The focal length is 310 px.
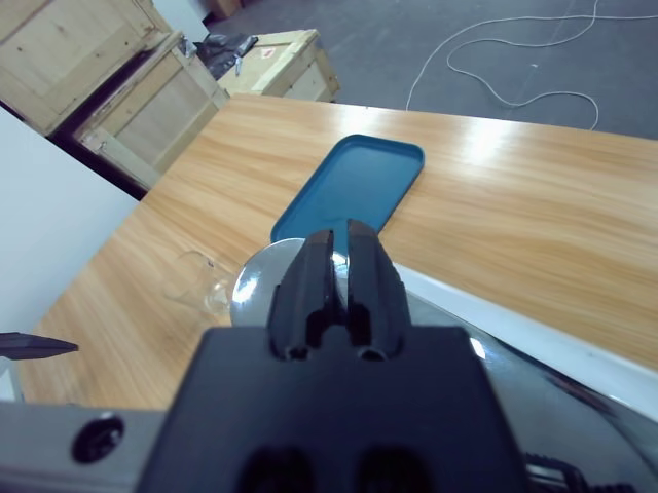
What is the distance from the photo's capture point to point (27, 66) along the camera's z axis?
0.843 meters

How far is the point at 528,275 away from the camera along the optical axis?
306 millimetres

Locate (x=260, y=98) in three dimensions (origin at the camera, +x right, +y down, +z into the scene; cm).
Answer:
(-16.8, -35.7, 67.0)

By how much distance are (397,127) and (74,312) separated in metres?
0.693

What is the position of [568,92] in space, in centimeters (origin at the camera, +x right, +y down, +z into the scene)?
(96.0, -69.6, 124.7)

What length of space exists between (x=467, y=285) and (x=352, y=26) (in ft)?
8.183

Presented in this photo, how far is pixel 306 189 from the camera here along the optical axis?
1.574 feet

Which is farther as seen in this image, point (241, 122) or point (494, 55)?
point (494, 55)

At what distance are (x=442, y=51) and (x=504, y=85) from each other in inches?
18.58

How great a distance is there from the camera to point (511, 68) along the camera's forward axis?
56.00 inches

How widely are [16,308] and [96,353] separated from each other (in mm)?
300

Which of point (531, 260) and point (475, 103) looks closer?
point (531, 260)

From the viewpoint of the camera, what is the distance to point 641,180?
30.2 cm

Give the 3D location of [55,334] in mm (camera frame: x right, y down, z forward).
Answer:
(-554, 146, 588)

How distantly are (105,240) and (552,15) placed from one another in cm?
213.8

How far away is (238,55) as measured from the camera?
170.5 cm

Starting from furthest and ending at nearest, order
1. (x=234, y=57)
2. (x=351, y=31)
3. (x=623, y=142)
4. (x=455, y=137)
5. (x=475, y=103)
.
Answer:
(x=351, y=31)
(x=234, y=57)
(x=475, y=103)
(x=455, y=137)
(x=623, y=142)

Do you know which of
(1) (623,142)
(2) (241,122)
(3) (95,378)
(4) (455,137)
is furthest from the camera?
(2) (241,122)

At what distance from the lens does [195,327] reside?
0.449 metres

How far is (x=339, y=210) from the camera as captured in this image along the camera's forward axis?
1.440ft

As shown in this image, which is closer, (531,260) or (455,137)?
(531,260)

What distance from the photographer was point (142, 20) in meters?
1.056

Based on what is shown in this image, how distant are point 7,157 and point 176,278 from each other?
429mm
